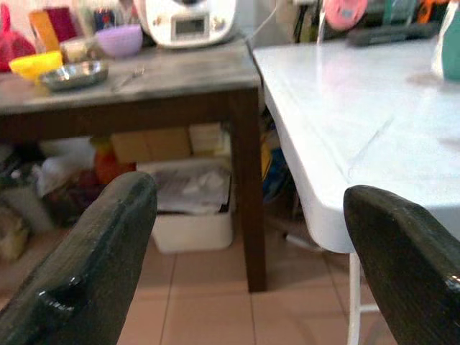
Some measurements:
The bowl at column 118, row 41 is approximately 12.9 centimetres in width.
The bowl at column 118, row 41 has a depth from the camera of 85.4 centimetres.
